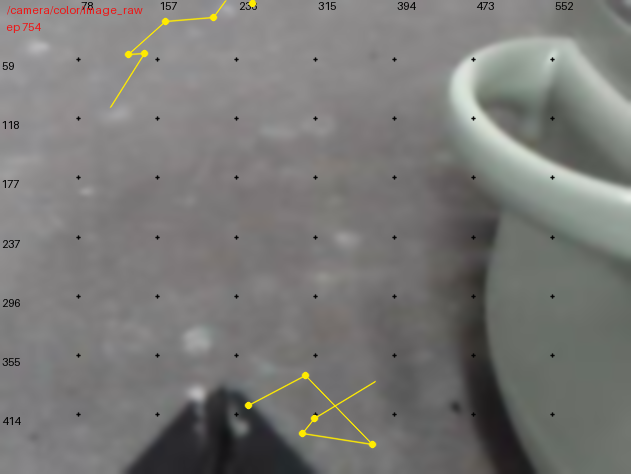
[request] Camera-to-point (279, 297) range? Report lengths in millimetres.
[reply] 350 millimetres
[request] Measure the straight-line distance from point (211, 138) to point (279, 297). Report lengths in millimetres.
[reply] 109 millimetres
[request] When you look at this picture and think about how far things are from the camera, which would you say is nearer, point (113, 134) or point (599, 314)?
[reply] point (599, 314)
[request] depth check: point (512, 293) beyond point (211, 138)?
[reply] no
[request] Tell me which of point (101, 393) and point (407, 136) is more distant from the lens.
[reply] point (407, 136)
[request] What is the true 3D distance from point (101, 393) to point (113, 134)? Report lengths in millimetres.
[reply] 157 millimetres
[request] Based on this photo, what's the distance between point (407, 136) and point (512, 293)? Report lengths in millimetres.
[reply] 188 millimetres
